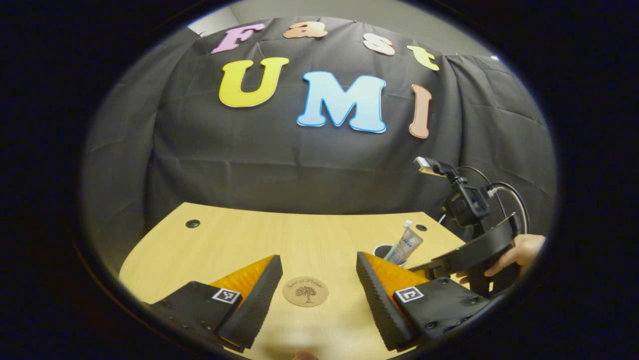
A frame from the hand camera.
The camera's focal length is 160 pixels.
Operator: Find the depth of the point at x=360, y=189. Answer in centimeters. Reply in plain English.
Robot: Along the camera's viewing axis, the point at x=360, y=189 is 76.5 cm out.
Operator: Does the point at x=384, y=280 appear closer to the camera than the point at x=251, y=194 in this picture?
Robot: Yes
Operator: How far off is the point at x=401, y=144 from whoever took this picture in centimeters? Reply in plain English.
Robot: Along the camera's viewing axis, the point at x=401, y=144 is 70.9 cm out.
